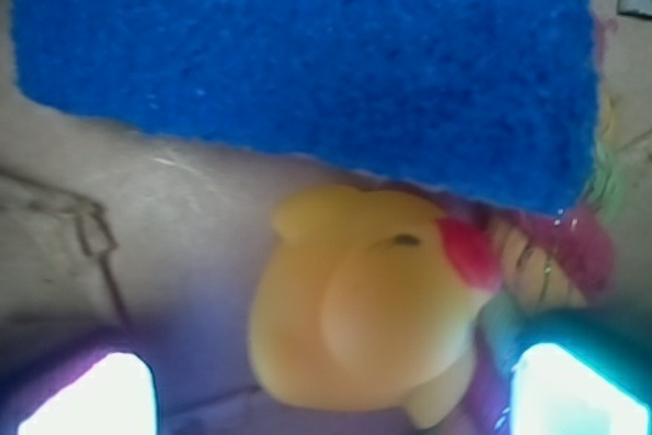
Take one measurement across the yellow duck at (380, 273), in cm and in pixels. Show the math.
True size ≈ 3.3 cm
Opposite edges: (350, 409), (399, 192)
Apparent size = √((399 − 350)² + (409 − 192)²) = 222 px
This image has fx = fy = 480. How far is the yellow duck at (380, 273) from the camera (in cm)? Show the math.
Distance = focal length × true size ÷ apparent size = 480 × 3.3 ÷ 222 = 7.1 cm
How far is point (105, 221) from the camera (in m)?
0.075
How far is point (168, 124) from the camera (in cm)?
6.1
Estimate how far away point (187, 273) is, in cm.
7.6
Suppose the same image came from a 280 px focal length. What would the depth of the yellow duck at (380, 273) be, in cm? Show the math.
Distance = focal length × true size ÷ apparent size = 280 × 3.3 ÷ 222 = 4.2 cm
